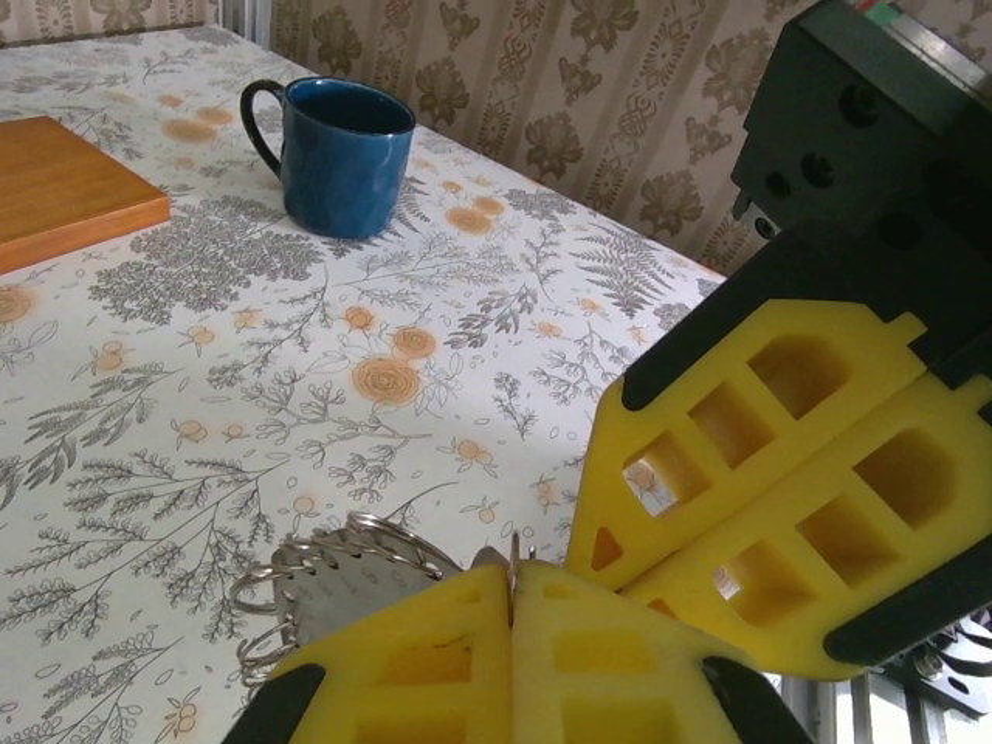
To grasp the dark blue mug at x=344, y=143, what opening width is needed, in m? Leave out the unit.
0.116
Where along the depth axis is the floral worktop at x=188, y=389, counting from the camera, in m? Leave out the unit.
0.308
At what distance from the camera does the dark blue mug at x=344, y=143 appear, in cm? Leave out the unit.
38.4
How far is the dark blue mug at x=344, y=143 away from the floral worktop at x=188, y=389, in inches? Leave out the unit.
7.2
